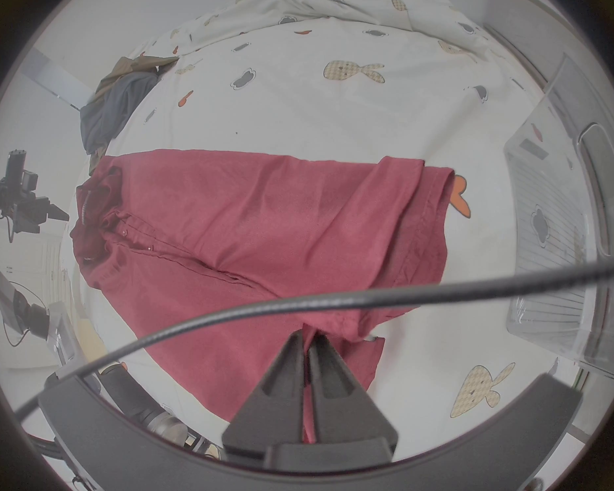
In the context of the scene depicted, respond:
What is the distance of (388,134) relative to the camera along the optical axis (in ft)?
0.44

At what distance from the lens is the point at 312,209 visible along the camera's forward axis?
0.12 m

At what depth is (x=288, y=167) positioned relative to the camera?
0.13 meters

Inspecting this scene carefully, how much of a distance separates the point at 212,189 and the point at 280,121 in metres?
0.10

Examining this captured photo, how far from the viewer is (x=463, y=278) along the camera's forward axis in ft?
0.35

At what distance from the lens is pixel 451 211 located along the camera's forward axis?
0.377 feet

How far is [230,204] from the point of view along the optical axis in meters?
0.13

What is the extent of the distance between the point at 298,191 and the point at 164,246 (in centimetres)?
16.1

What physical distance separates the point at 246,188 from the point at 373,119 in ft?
0.45

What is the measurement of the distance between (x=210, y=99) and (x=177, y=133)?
74 millimetres

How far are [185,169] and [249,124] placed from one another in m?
0.09

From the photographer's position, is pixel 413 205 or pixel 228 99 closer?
pixel 413 205

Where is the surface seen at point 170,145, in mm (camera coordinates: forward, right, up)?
(197, -212, 155)

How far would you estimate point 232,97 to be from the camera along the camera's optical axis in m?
0.18

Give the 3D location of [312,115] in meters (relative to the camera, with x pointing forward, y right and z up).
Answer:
(0.152, 0.005, 0.135)

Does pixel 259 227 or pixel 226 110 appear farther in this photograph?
pixel 226 110

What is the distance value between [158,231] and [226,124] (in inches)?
5.99

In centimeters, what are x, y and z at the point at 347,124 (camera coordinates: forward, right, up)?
(14.3, 4.0, 11.8)

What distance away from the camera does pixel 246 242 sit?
0.13m

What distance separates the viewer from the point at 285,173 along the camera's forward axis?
127 mm

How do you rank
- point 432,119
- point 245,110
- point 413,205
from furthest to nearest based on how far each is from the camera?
point 245,110
point 432,119
point 413,205

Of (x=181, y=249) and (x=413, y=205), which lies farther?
(x=181, y=249)

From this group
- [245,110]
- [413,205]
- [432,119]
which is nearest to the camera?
[413,205]
